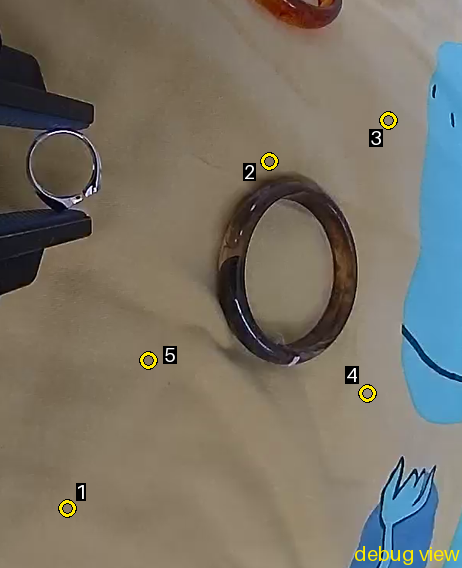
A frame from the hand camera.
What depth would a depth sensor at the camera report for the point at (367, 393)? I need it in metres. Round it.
0.24

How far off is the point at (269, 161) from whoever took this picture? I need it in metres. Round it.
0.19

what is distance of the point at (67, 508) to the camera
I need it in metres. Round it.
0.14

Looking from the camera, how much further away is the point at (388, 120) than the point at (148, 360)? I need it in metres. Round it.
0.09

